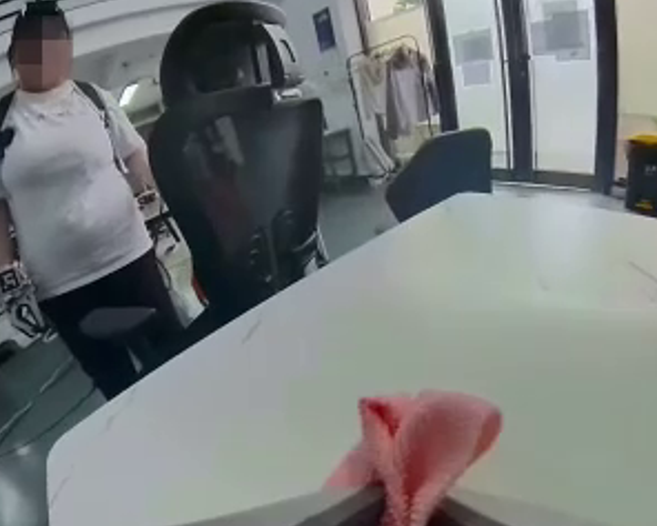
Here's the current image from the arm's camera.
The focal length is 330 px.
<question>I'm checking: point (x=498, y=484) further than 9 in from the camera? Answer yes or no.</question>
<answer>no</answer>
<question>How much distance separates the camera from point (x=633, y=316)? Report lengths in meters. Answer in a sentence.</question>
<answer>The camera sees point (x=633, y=316) at a depth of 0.207 m.</answer>
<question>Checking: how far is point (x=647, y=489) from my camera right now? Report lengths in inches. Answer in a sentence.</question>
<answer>From the viewpoint of this photo, point (x=647, y=489) is 3.9 in away.</answer>
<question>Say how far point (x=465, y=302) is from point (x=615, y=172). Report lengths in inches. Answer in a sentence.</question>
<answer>The actual distance between point (x=465, y=302) and point (x=615, y=172) is close to 121.3 in.</answer>
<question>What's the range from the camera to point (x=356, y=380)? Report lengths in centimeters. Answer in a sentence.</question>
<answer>In camera coordinates, point (x=356, y=380) has a depth of 24.7 cm.</answer>
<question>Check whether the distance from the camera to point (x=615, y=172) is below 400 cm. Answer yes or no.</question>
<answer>yes</answer>
